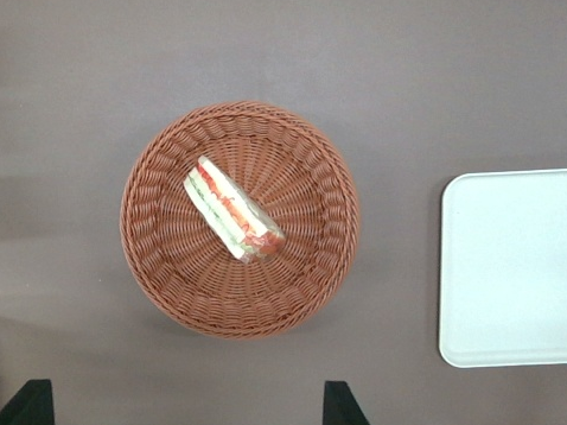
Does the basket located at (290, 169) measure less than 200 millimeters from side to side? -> Nope.
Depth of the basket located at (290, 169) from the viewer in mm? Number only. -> 593
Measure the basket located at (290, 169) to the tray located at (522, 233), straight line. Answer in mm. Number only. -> 323
